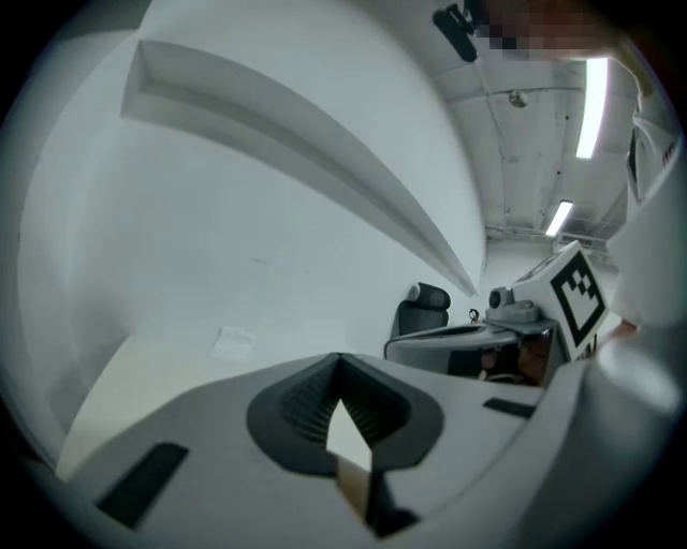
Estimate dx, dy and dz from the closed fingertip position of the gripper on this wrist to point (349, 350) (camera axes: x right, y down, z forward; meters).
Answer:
(0.023, 0.322, 0.643)

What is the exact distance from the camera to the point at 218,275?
0.38m

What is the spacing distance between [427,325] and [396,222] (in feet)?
2.48

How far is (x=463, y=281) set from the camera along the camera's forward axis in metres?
2.21

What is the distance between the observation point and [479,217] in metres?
2.19

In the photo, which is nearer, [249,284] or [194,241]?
[194,241]

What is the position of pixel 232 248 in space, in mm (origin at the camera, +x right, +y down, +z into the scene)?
(-306, -72, 395)

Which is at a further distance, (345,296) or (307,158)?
(345,296)

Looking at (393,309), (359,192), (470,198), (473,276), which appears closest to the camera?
(359,192)

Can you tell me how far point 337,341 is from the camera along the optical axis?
2.280 ft

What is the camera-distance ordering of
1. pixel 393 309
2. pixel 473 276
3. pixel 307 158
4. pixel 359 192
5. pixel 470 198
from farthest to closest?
pixel 473 276 → pixel 470 198 → pixel 393 309 → pixel 359 192 → pixel 307 158

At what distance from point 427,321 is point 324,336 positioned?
31.56 inches

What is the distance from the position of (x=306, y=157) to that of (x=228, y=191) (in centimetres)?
28.3

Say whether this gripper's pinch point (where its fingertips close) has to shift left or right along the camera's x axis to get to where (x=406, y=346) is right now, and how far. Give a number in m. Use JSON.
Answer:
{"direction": "right", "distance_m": 0.047}

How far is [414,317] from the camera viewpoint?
39.91 inches

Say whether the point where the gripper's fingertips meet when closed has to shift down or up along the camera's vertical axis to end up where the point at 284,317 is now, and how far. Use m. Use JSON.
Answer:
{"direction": "down", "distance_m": 0.097}

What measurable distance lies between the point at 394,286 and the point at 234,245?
816 mm

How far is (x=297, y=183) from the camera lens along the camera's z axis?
0.48 metres

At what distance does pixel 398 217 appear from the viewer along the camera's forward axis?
0.86 m

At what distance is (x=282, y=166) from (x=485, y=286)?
4.71 m

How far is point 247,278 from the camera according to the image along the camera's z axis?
0.43 meters

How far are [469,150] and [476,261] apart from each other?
1.66 meters

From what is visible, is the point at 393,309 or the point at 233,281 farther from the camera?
the point at 393,309

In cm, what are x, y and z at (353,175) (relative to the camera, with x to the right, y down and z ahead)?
(4.5, -41.3, 61.3)

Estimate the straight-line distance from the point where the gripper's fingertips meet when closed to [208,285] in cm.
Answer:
45.3

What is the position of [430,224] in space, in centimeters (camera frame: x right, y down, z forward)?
(51.7, -29.2, 86.1)

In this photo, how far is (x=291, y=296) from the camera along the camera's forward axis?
20.90 inches
